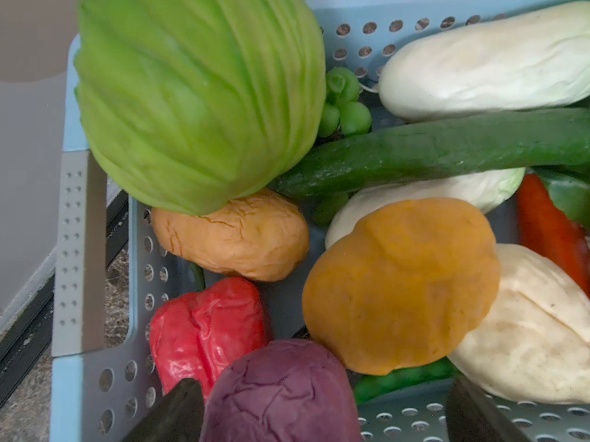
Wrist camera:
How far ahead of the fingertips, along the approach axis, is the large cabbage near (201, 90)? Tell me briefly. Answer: 3.4 cm from the fingertips.
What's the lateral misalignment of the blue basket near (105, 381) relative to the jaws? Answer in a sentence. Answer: It comes to 8.9 cm left.
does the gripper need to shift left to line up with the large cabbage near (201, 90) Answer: yes
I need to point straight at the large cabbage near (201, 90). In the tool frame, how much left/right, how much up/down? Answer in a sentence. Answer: Shift 3.4 cm left and 8.1 cm up.
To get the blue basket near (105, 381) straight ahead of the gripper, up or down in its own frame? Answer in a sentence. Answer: It's down.
